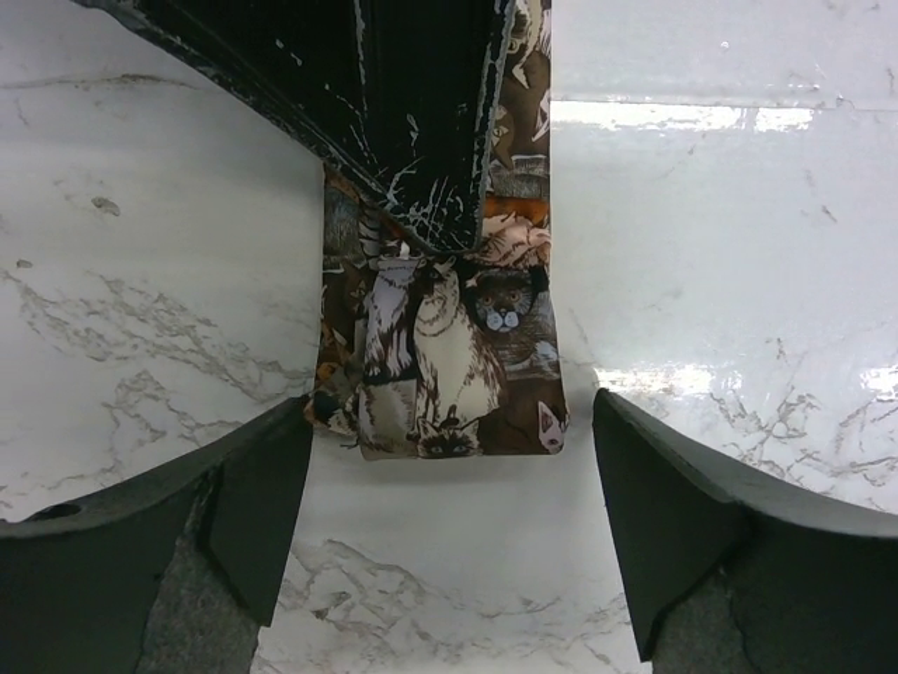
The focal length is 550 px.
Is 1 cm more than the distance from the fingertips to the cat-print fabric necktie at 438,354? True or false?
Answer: false
